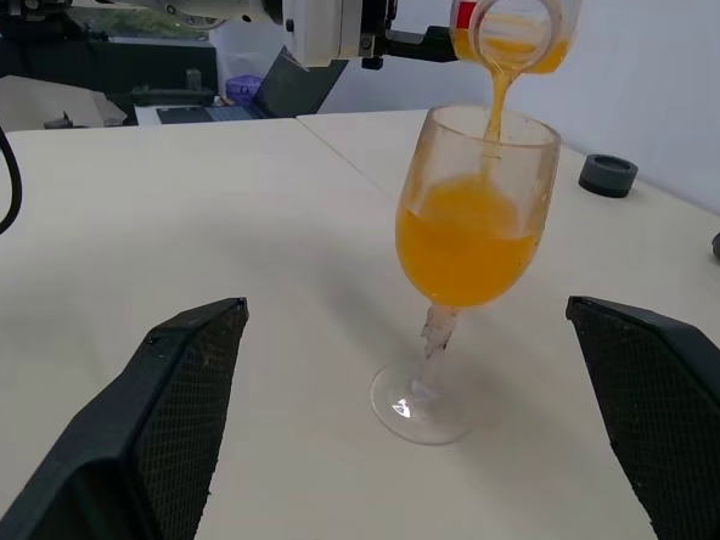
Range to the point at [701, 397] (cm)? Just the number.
6.5
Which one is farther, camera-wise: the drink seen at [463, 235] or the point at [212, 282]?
point at [212, 282]
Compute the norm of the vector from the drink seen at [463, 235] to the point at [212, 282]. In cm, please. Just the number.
23.5
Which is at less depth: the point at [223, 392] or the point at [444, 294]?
point at [223, 392]
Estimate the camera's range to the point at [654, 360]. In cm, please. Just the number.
7.5
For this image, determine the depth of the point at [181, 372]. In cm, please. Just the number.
7.1
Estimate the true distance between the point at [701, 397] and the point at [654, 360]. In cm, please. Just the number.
1.1
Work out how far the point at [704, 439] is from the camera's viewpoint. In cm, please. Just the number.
6.4
